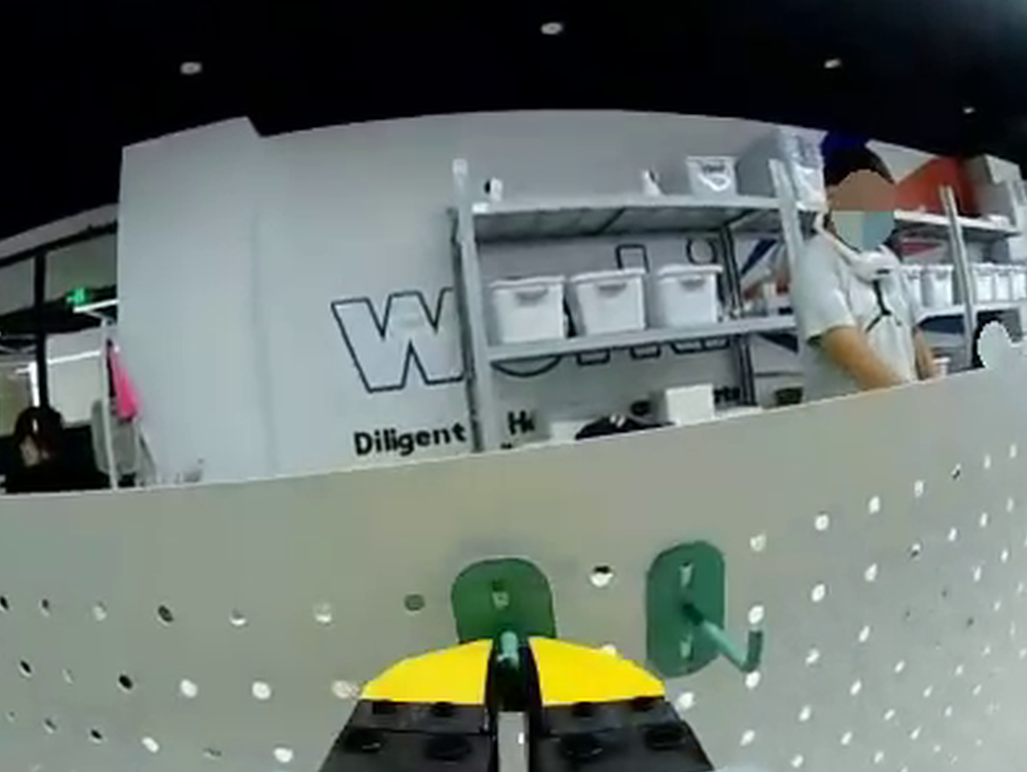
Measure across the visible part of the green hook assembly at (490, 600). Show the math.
Actual size ≈ 2.5 cm
Endpoints: (451, 604), (550, 595)
Size in the image = √((550 − 451)² + (604 − 595)²) = 99 px
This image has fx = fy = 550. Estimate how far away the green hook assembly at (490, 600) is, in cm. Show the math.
Depth = focal length × actual size ÷ size in the image = 550 × 2.5 ÷ 99 = 13.9 cm
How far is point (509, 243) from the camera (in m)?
2.646
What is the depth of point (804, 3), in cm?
191.4
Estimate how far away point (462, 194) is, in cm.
204.4
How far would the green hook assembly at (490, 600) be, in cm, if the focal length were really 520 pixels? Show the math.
Depth = focal length × actual size ÷ size in the image = 520 × 2.5 ÷ 99 = 13.1 cm
